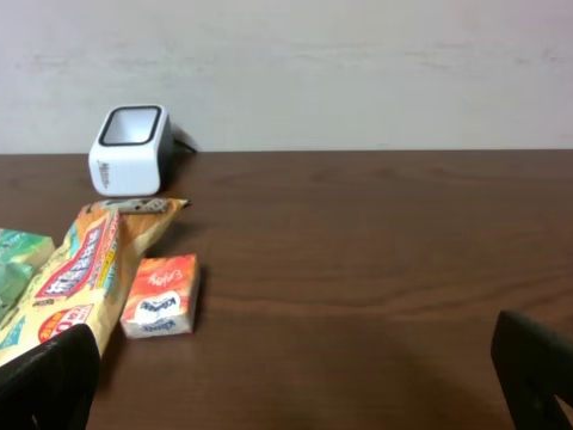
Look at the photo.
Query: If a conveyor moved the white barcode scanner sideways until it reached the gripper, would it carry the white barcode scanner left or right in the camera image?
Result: right
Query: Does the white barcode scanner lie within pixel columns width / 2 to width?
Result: no
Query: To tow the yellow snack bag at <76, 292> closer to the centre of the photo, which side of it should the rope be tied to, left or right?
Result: right
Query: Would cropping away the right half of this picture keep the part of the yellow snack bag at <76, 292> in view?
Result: yes
